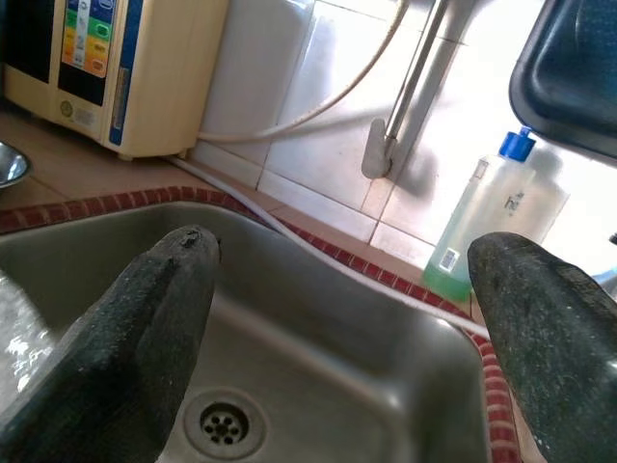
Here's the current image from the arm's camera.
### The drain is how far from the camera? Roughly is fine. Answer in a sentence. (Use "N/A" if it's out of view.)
It's roughly 42 centimeters from the lens.

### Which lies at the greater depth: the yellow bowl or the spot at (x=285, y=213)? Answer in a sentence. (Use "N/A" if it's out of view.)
N/A

